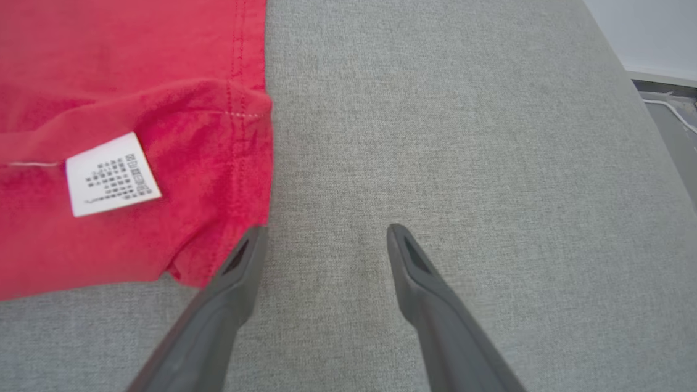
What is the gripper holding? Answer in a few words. Nothing, its jaws are open.
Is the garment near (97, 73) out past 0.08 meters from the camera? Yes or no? yes
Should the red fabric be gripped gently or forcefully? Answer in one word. Gently
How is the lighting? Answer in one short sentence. The scene is evenly lit, without harsh shadows.
